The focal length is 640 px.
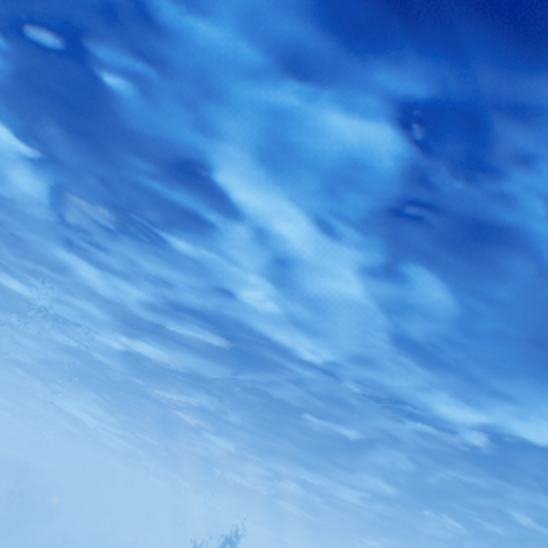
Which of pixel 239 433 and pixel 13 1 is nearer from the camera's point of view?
pixel 13 1

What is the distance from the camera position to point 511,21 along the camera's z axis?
23.8 feet

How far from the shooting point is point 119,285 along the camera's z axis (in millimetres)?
17071

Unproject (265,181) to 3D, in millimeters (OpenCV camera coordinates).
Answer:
(-229, -1469, 10897)

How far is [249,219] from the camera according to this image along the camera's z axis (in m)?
12.0

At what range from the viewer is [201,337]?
18.2 m

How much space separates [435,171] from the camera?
9423 mm

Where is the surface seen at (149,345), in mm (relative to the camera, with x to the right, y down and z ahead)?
(-4210, 2413, 20641)

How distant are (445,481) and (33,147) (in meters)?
16.8

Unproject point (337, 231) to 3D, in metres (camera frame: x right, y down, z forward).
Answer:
(0.99, -0.67, 11.44)

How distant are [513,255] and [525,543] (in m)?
18.7

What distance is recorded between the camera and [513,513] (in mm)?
22012

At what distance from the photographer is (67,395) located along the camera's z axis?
3363 centimetres

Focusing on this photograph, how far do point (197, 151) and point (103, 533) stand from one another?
2055 inches

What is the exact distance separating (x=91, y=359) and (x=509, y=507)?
16026 millimetres

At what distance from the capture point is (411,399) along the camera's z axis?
16.7 m

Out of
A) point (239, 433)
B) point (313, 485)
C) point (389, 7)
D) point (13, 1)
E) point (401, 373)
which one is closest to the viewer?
point (389, 7)

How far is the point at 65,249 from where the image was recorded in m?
16.3

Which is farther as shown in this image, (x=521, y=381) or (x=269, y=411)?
(x=269, y=411)

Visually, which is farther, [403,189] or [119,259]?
[119,259]

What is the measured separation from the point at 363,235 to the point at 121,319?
1046 cm

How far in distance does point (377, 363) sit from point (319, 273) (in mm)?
3756

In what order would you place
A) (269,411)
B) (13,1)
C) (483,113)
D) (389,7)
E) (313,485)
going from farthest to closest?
(313,485), (269,411), (13,1), (483,113), (389,7)
